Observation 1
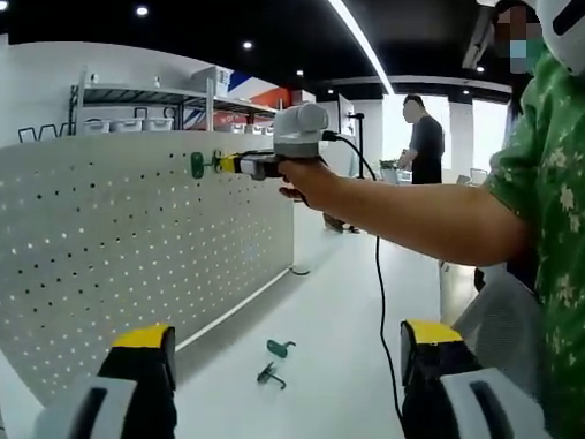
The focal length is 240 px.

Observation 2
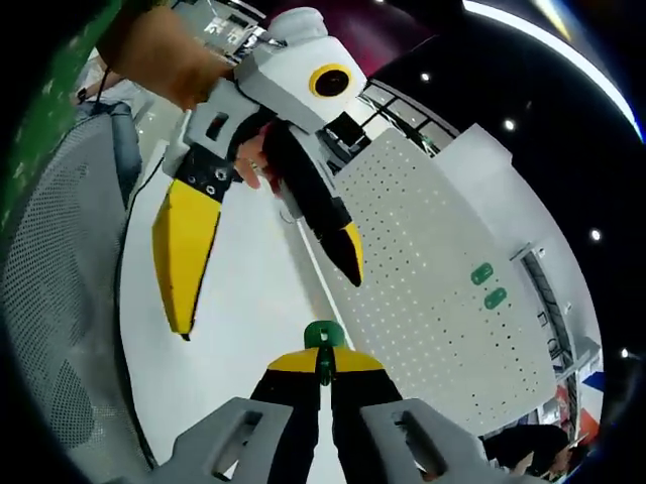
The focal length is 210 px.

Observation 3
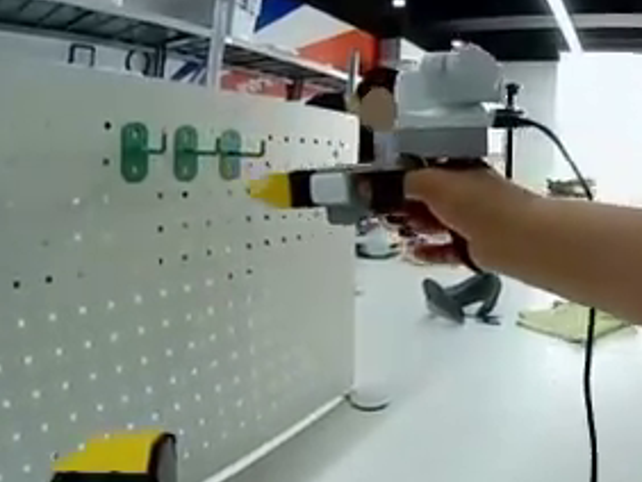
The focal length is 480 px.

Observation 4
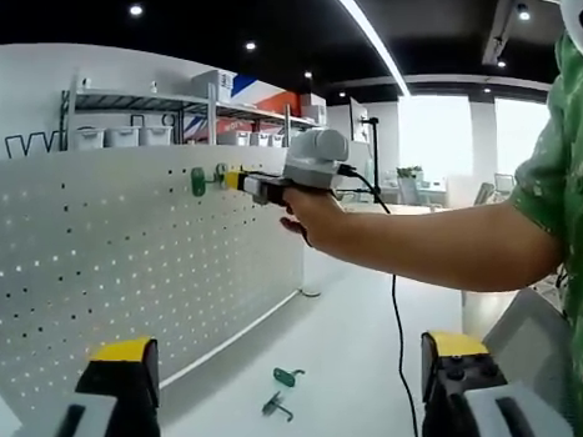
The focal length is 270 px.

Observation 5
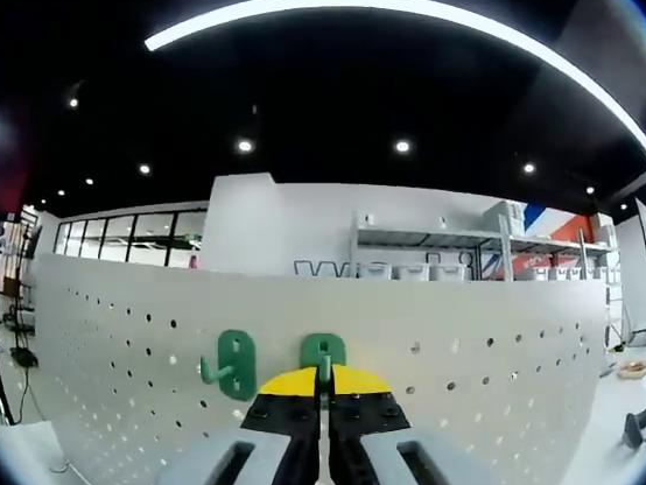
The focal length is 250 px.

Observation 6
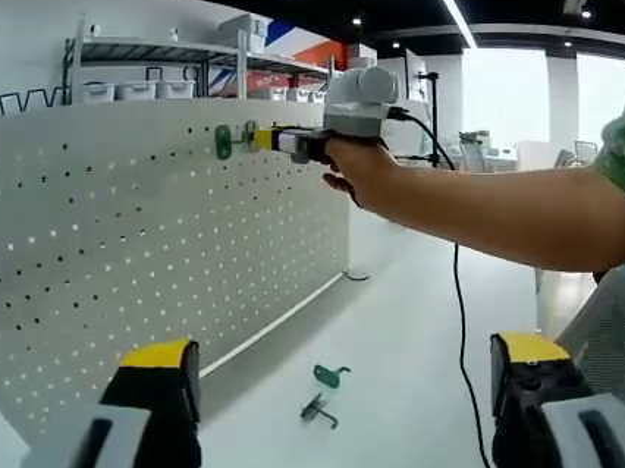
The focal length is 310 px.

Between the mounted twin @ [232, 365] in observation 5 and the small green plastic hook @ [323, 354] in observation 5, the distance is 0.056 meters.
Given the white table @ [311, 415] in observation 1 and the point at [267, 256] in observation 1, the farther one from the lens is the point at [267, 256] in observation 1.
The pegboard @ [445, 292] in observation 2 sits 0.337 meters from the camera.
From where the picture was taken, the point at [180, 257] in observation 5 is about 3.230 meters away.
